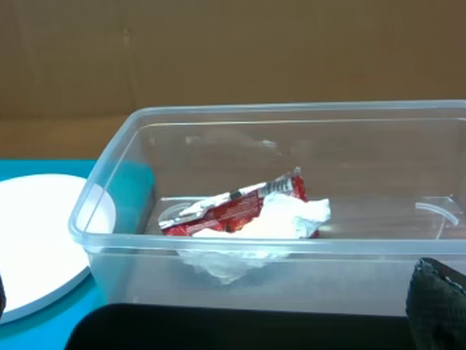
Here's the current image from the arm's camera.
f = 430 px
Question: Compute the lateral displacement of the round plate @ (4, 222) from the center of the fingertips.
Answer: 7.7 inches left

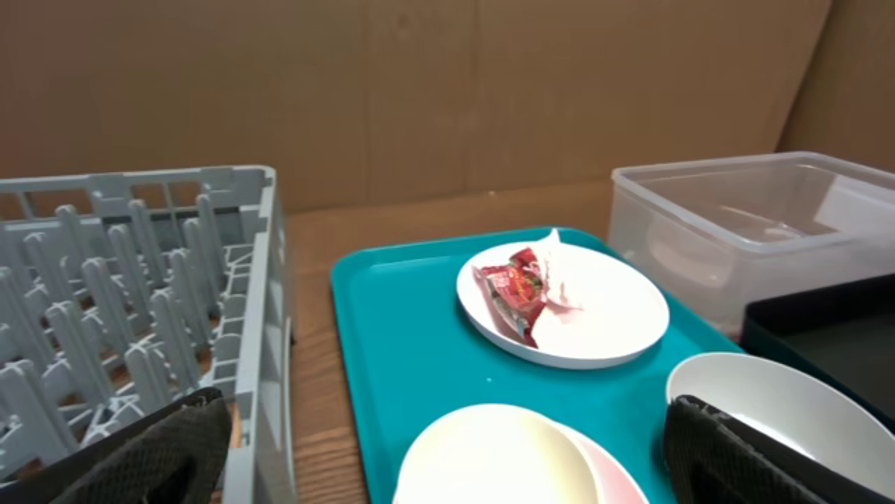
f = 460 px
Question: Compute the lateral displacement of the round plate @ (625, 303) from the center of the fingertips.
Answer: 6.4 inches right

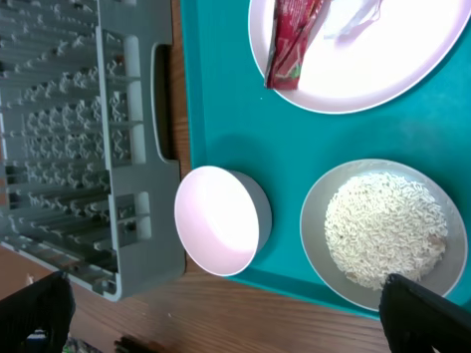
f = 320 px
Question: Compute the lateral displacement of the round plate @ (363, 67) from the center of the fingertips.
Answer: 4.6 inches right

